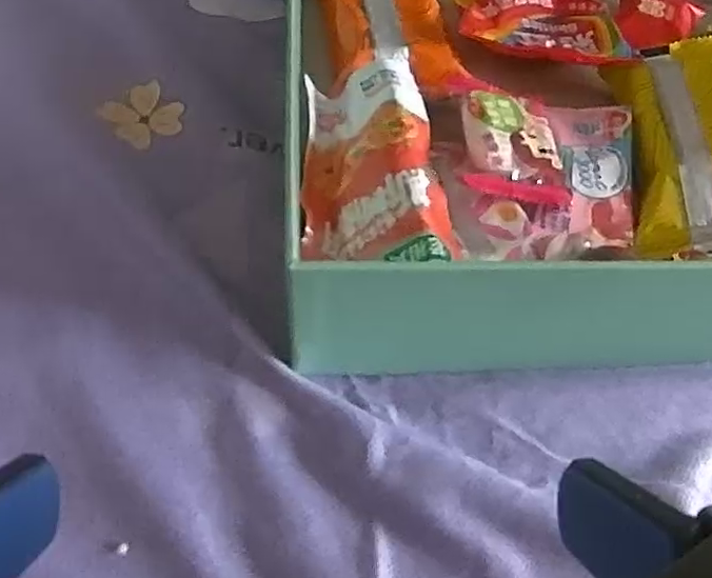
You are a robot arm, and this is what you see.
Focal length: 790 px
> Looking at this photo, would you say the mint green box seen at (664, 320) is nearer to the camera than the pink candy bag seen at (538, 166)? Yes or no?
Yes.
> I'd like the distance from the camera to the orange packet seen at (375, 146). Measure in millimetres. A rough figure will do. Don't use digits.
Two hundred eighty-three millimetres.
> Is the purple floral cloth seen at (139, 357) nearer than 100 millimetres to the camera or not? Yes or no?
No.
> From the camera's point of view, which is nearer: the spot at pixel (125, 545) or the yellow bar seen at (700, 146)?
The spot at pixel (125, 545).
